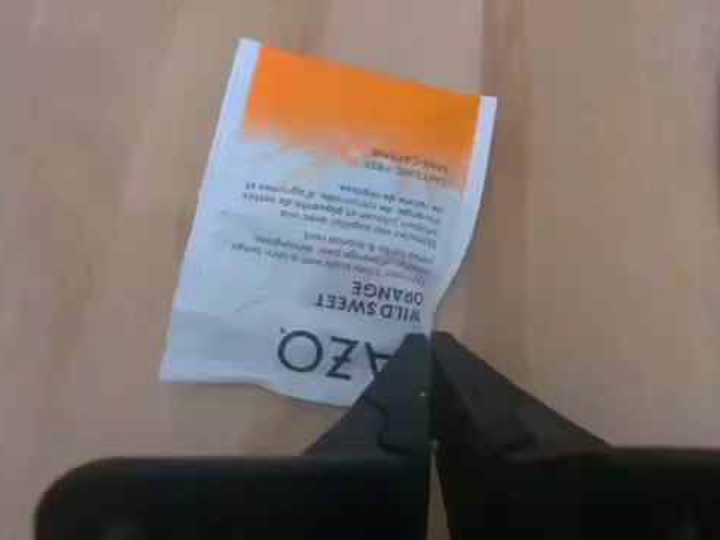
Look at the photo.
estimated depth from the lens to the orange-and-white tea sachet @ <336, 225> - 0.12 metres.
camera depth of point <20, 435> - 0.11 metres.
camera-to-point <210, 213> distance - 0.12 metres.
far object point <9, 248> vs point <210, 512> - Point <9, 248>.
